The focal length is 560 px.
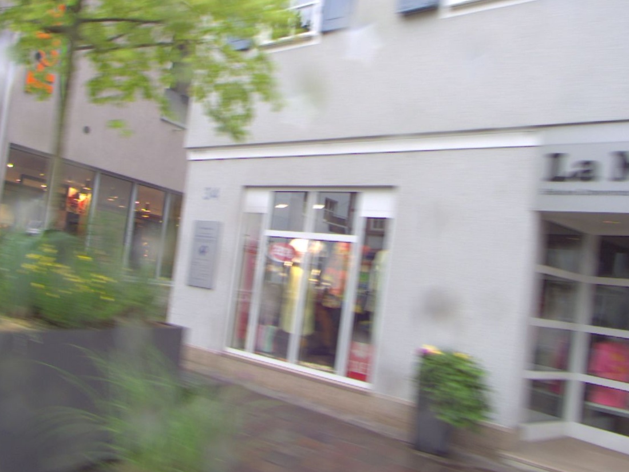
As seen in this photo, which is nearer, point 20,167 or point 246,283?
point 246,283

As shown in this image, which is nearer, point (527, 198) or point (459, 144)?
point (527, 198)

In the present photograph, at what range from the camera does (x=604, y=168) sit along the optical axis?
198 inches

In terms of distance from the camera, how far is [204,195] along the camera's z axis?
807 centimetres

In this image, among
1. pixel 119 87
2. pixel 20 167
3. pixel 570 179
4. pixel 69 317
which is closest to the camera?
pixel 69 317

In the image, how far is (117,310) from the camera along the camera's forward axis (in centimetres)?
356

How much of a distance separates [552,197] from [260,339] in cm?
414

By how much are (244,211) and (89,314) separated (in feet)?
14.3

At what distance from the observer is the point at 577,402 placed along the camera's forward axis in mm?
6187

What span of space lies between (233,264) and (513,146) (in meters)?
3.77

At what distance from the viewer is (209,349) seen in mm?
7562

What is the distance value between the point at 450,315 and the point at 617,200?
176cm

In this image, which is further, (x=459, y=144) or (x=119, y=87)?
(x=459, y=144)

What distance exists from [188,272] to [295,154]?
2.34 m

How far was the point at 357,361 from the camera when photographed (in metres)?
6.45

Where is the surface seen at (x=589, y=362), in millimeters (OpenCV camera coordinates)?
(3183, 1415, 6666)

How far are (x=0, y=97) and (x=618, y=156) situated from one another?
10460 millimetres

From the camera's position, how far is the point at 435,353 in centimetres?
516

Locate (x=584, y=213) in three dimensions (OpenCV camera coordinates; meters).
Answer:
(2.36, -0.18, 5.10)

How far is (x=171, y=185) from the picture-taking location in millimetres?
14350

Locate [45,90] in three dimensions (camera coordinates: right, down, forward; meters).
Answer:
(-2.34, -1.21, 4.86)

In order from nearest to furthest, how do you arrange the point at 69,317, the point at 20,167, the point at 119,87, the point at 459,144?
the point at 69,317 < the point at 119,87 < the point at 459,144 < the point at 20,167

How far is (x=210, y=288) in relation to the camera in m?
7.67
